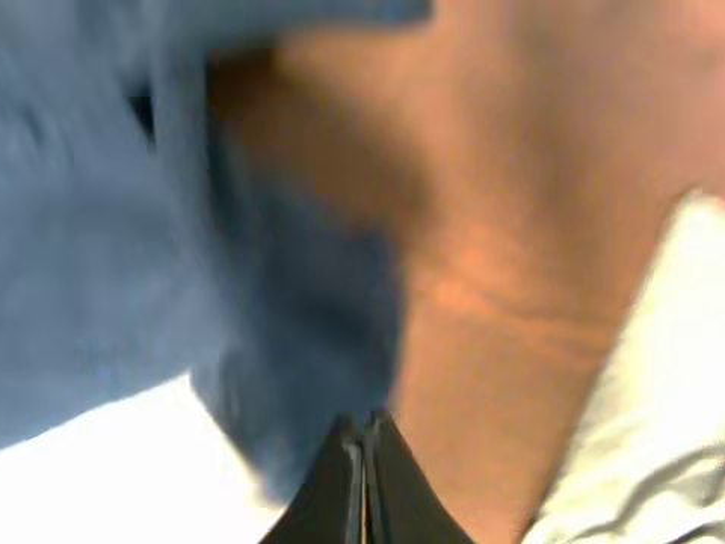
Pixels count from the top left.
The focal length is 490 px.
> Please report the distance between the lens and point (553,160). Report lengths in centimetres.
About 36.6 centimetres.
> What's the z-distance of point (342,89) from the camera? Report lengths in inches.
13.1 inches.
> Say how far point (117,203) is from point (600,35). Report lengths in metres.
Estimated: 0.362 metres.
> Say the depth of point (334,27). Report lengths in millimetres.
I'd say 328 millimetres.
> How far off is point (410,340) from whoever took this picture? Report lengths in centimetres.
About 35.9 centimetres.
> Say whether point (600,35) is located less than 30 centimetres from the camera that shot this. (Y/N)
N
